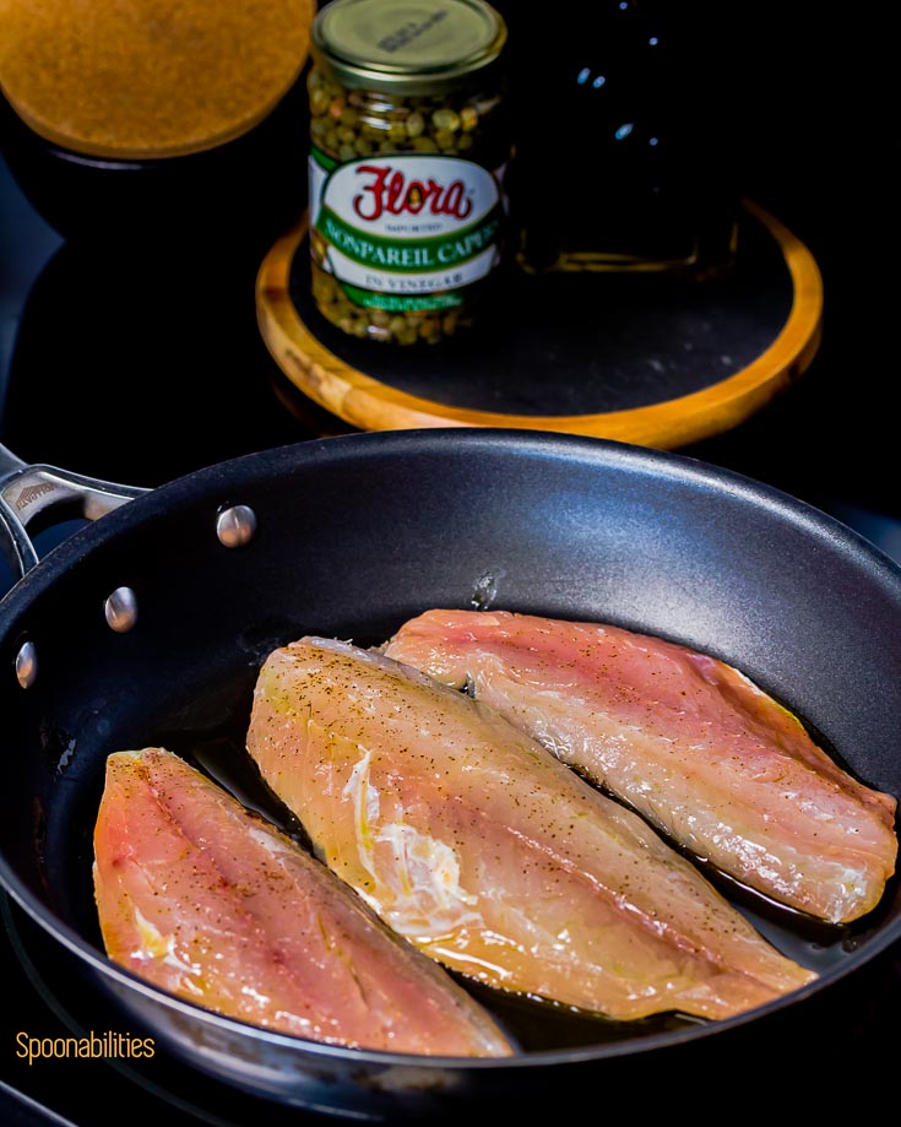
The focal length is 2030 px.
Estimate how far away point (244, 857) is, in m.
0.55
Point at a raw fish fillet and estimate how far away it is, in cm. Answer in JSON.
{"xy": [498, 844], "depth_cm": 54.7}
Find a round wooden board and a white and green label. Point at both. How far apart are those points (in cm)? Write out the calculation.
Round wooden board: pixel (570, 348), depth ≈ 73.0 cm
White and green label: pixel (406, 226), depth ≈ 68.2 cm
Gap across the image ≈ 6.8 cm
Depth gap = 73.0 - 68.2 = 4.8 cm
Straight-line distance = √(gap across the image² + depth gap²) = √(6.8² + 4.8²) = 8.3 cm
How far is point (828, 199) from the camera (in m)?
0.82
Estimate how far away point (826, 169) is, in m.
0.81
